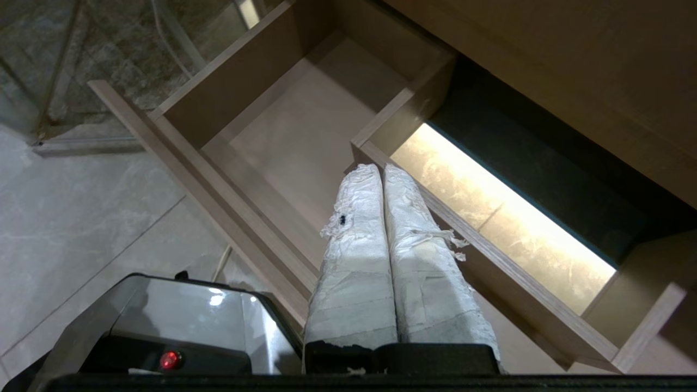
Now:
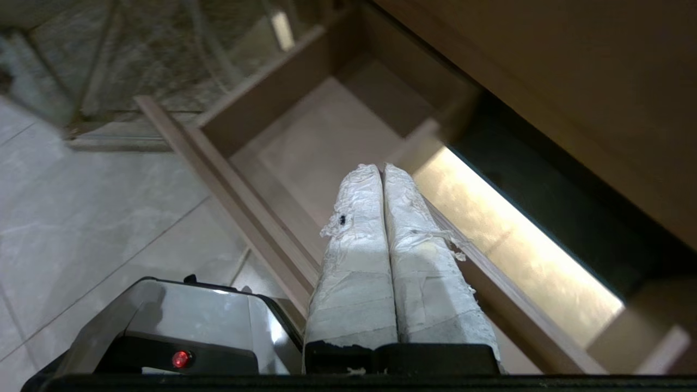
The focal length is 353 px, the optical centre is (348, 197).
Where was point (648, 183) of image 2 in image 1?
[633, 131]
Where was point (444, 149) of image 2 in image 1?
[423, 125]
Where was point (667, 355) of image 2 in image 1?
[665, 314]
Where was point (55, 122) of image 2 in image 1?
[20, 128]
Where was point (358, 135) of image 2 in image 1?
[333, 116]
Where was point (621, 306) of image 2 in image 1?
[613, 271]
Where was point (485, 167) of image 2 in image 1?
[467, 141]
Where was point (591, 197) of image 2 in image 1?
[576, 164]
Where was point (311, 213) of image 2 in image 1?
[289, 199]
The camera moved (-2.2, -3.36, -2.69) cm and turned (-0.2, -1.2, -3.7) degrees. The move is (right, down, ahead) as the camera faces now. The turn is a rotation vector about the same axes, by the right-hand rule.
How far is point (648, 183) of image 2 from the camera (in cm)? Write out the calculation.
Match in image 1: (633, 131)
Lens distortion: small
Without the rotation = (633, 131) rotated by (0.2, 1.2, 3.7) degrees = (649, 148)
Shift in y = 148 - 183 = -35 px
Pixels from centre = 148 - 197 = -49 px
Depth = (focal length · move down - pixels from centre · move ahead) / shift = (353 · (-3.36) - (-49) · (-2.69)) / (-35) = (-1186.08 - 131.81) / (-35) = -1317.89 / (-35) = 37.7 cm
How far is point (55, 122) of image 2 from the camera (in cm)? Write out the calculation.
Match in image 1: (20, 128)
Lens distortion: small
Without the rotation = (20, 128) rotated by (0.2, 1.2, 3.7) degrees = (38, 108)
Shift in x = 38 - 55 = -17 px
Pixels from centre = 38 - 348 = -310 px
Depth = (focal length · move right - pixels from centre · move ahead) / shift = (353 · (-2.2) - (-310) · (-2.69)) / (-17) = (-776.6 - 833.9) / (-17) = -1610.5 / (-17) = 94.7 cm
